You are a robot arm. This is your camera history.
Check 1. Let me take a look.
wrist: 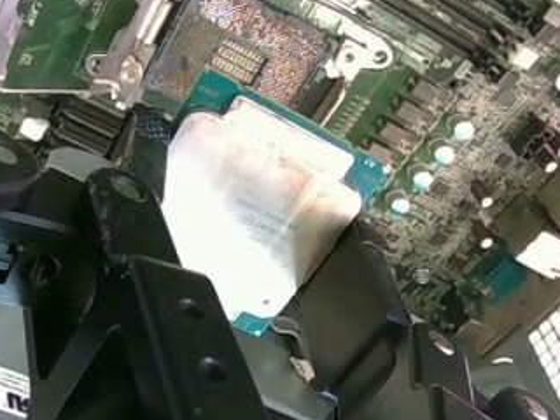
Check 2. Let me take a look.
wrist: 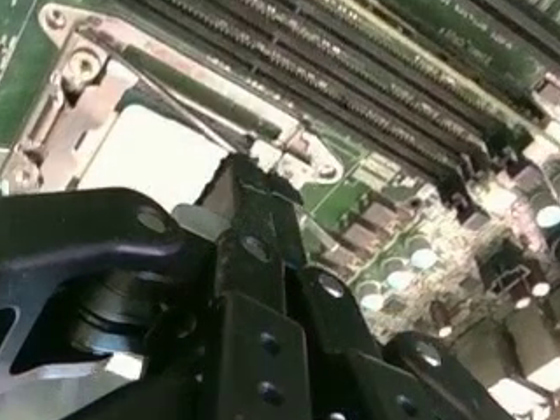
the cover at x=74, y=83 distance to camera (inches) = 8
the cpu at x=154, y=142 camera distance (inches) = 8
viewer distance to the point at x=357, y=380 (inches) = 4
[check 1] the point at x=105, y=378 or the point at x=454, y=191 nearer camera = point at x=105, y=378
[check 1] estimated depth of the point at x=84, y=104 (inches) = 11
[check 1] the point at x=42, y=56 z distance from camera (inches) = 10
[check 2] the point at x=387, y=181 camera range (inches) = 9
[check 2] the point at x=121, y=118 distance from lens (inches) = 8
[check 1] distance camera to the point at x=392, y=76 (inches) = 11
